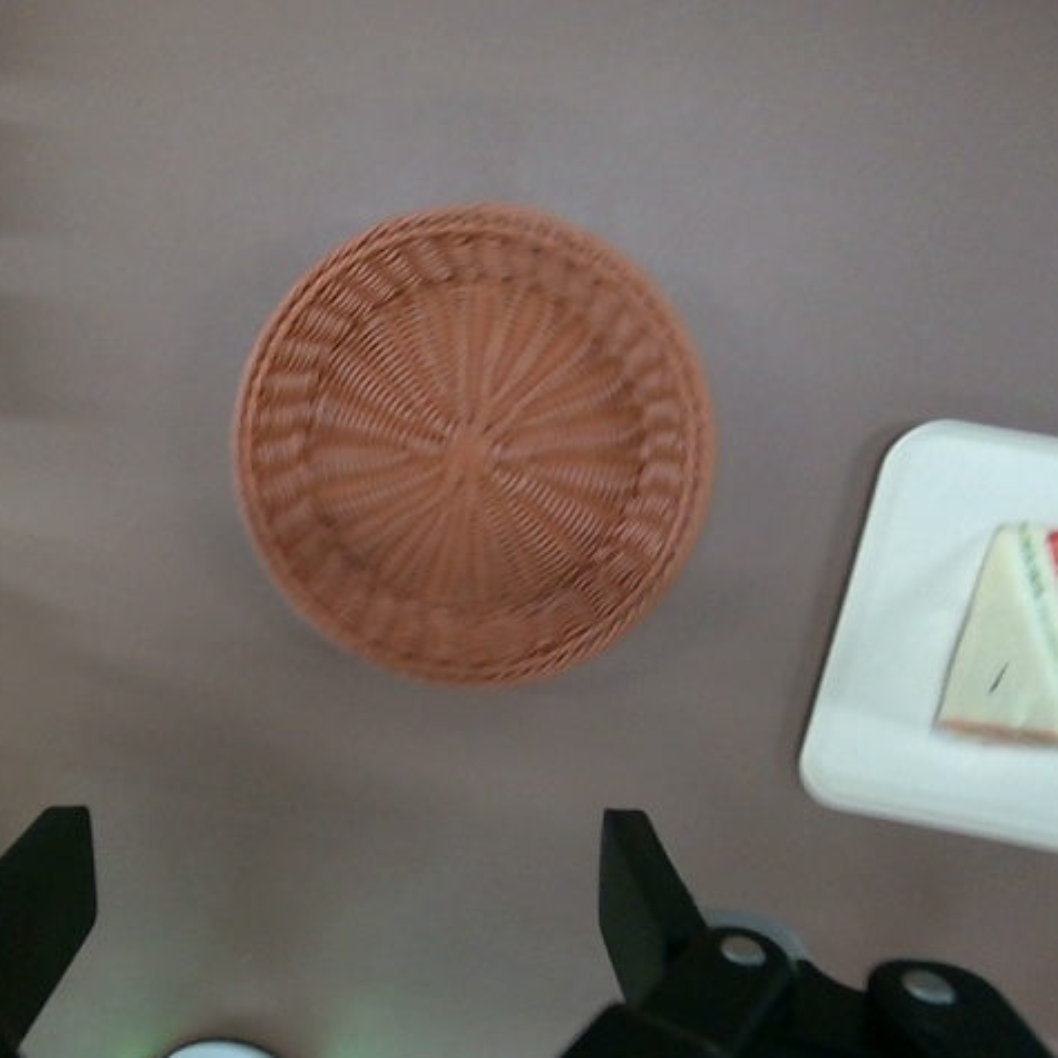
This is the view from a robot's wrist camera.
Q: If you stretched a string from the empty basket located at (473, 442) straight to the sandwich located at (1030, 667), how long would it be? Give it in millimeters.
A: 395 mm.
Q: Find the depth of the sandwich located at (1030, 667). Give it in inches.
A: 22.2 in.
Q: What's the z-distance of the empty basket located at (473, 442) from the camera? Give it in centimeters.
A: 56.3 cm.
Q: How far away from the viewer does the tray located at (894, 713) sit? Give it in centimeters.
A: 58.1 cm.
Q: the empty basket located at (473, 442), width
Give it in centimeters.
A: 29.1 cm.
